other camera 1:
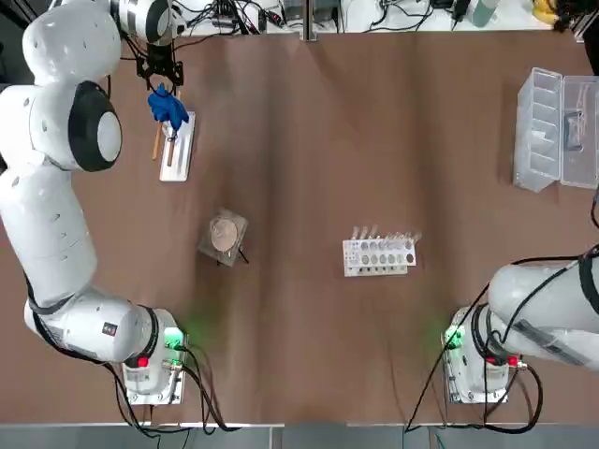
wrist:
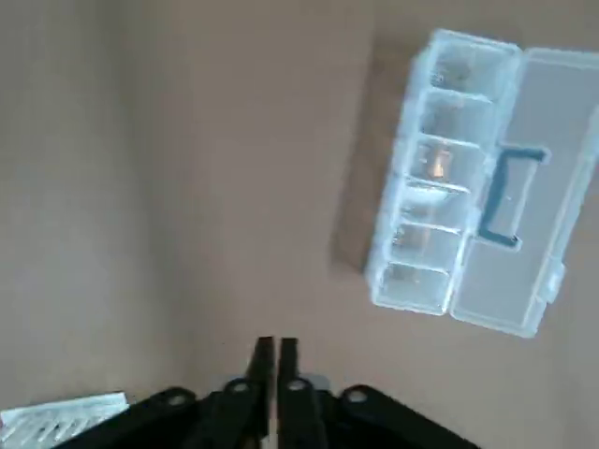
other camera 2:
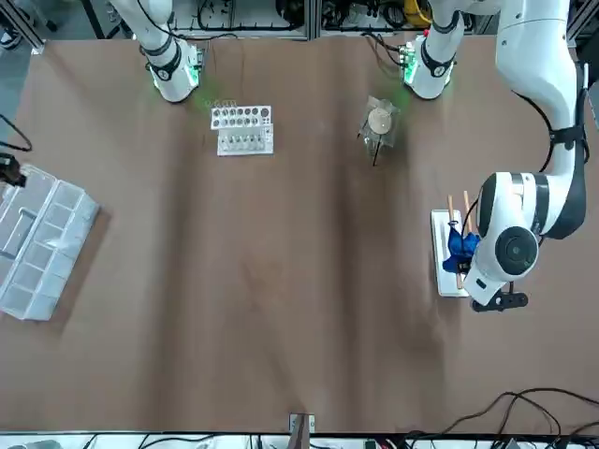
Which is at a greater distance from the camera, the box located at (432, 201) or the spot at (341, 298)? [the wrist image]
the spot at (341, 298)

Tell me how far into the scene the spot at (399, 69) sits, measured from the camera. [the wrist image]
52 cm

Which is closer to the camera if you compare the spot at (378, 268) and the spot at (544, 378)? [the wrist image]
the spot at (378, 268)

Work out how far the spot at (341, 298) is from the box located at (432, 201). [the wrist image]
21 cm

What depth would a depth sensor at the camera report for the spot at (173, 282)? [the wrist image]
59 cm

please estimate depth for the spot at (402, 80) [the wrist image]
53 cm

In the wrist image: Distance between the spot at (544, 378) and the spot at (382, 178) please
47 cm

